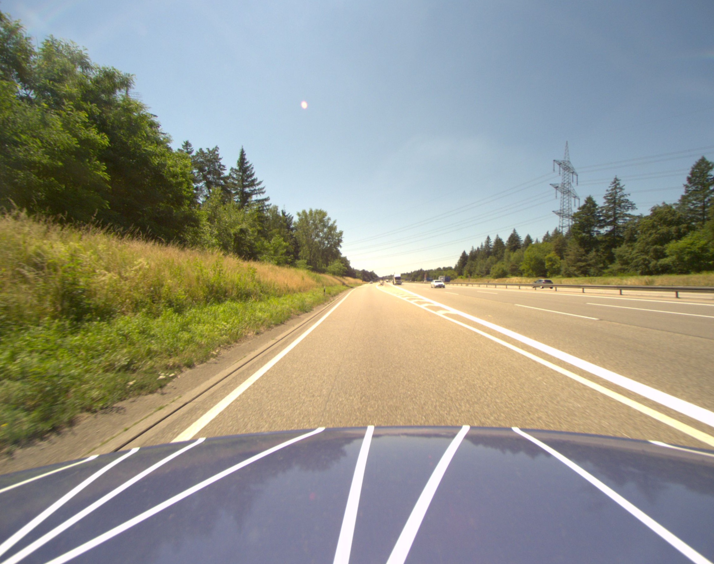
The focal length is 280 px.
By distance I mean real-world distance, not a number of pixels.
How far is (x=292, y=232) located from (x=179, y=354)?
75.1 meters

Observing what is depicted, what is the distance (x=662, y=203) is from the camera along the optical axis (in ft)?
200

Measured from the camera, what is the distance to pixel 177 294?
26.8 ft

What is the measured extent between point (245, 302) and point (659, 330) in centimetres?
1404

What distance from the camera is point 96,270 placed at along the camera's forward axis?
6564 mm

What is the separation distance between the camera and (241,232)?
2823cm

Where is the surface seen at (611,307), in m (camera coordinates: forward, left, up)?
(12.90, -12.26, -1.23)

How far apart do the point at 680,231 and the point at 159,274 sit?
89443 millimetres

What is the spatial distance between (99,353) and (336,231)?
75.4 meters

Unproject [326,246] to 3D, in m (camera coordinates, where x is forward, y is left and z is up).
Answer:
(76.80, 8.06, 9.67)

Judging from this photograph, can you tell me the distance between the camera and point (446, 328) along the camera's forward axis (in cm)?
896

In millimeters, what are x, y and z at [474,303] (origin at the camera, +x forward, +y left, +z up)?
(17538, -7535, -1349)

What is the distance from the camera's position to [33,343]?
4.45 m

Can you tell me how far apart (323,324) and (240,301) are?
3532mm

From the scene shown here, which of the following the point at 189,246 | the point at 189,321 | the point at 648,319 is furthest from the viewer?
the point at 189,246

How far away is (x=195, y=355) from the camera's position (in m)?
6.06

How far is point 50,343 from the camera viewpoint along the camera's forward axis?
180 inches

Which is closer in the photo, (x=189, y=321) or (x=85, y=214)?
(x=189, y=321)

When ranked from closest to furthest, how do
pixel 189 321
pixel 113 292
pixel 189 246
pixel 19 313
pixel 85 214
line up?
pixel 19 313 < pixel 113 292 < pixel 189 321 < pixel 85 214 < pixel 189 246

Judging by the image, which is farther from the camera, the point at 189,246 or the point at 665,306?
the point at 189,246

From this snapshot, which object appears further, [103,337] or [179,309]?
[179,309]

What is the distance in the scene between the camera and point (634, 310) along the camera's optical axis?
38.2 feet

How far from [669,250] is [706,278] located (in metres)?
23.6
